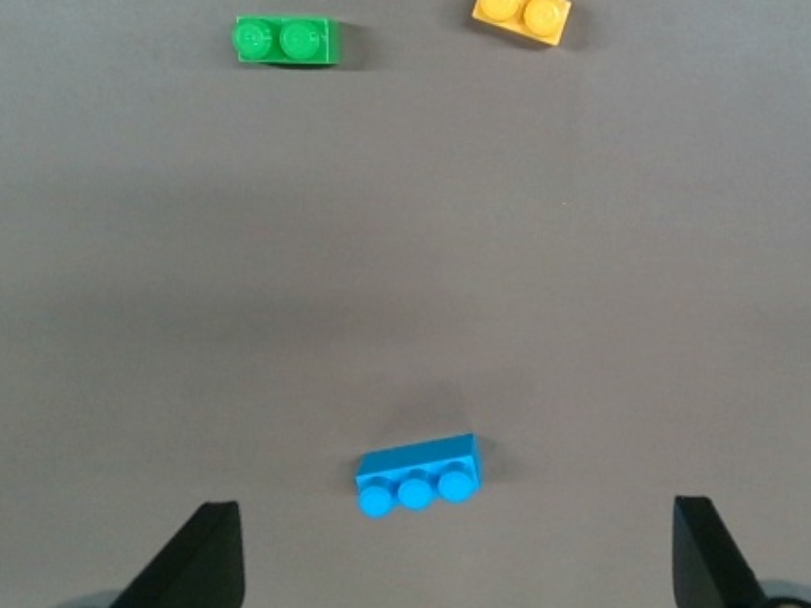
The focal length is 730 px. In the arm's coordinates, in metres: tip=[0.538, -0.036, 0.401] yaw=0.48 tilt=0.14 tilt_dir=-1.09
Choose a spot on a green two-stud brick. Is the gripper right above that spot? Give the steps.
Green two-stud brick: at (288, 42)
Where the gripper would land: (492, 196)
Error right in the picture ~ -0.132 m
Error up in the picture ~ 0.117 m
Picture right, in the arm's axes = (cos(yaw), sin(yaw)) = (cos(0.48), sin(0.48)) = (0.887, 0.462)
Picture up, in the arm's axes = (-sin(yaw), cos(yaw)) = (-0.462, 0.887)
Move = error right * picture right + error up * picture up = -0.132 * (0.887, 0.462) + 0.117 * (-0.462, 0.887) = (-0.171, 0.043) m
New position = tip + move = (0.538, -0.036) + (-0.171, 0.043) = (0.367, 0.007) m
Length of the move = sqrt((-0.171)**2 + 0.043**2) = 0.176 m
Lined up (within 0.02 m)? 0.176 >= 0.02, so no
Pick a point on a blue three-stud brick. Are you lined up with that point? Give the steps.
Blue three-stud brick: at (417, 475)
Where the gripper would land: (492, 196)
Error right in the picture ~ -0.062 m
Error up in the picture ~ -0.211 m
Picture right, in the arm's axes = (cos(yaw), sin(yaw)) = (cos(0.48), sin(0.48)) = (0.887, 0.462)
Picture up, in the arm's axes = (-sin(yaw), cos(yaw)) = (-0.462, 0.887)
Move = error right * picture right + error up * picture up = -0.062 * (0.887, 0.462) + (-0.211) * (-0.462, 0.887) = (0.042, -0.216) m
New position = tip + move = (0.538, -0.036) + (0.042, -0.216) = (0.580, -0.252) m
Length of the move = sqrt(0.042**2 + (-0.216)**2) = 0.220 m
Lined up (within 0.02 m)? 0.220 >= 0.02, so no
